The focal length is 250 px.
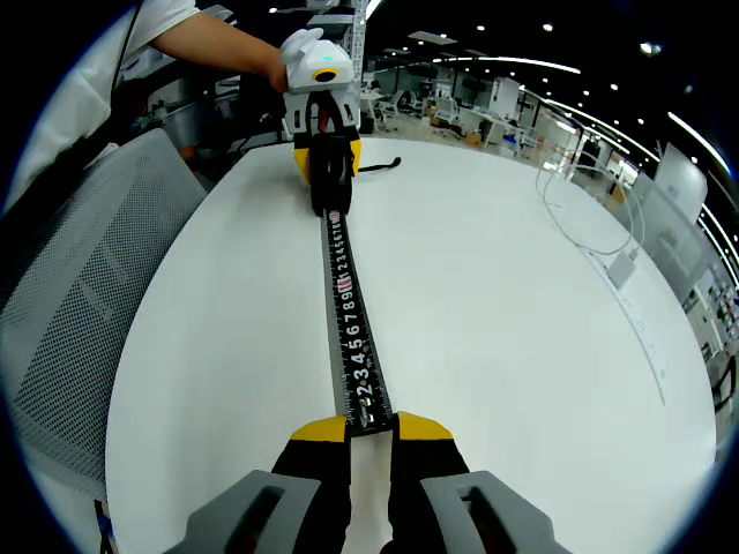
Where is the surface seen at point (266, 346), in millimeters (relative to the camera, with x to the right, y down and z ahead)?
(-72, 36, 151)

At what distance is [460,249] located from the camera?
0.773ft

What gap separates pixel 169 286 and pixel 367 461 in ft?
0.752

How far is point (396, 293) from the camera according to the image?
191 millimetres

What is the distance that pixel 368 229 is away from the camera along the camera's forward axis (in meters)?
0.248

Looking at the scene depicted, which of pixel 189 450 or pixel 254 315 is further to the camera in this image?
pixel 254 315

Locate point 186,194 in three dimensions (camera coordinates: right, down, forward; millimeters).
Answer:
(-291, -154, 276)

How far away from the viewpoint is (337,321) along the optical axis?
0.162 m

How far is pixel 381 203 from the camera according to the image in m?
0.287

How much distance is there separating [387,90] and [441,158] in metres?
5.457

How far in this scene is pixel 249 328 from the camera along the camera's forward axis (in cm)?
15.9

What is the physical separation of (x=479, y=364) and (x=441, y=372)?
30 millimetres

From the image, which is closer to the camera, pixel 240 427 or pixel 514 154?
pixel 240 427

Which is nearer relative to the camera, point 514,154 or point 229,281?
point 229,281

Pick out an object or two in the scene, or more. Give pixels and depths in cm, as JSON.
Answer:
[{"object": "blade", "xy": [351, 335], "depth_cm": 15.3}, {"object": "case", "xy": [330, 164], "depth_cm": 22.6}]

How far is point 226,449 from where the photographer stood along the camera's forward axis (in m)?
0.103

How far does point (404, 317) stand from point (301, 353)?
0.077 metres

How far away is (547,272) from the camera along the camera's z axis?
22.8 centimetres
